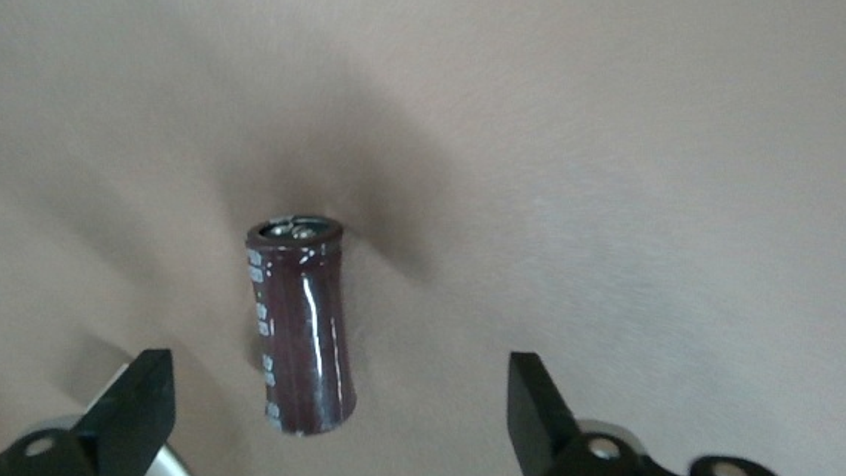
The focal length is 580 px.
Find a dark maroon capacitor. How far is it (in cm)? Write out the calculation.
Location: (301, 322)
Endpoints: (292, 217), (308, 434)
Size in pixels = sqrt((308 - 292)^2 + (434 - 217)^2) = 218 px
Physical size: about 6.5 cm
Depth = focal length * physical size / size in pixels = 580 * 6.5 / 218 = 17.3 cm
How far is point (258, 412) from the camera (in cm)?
20.2
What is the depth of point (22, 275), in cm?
19.0
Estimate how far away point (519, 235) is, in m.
0.191
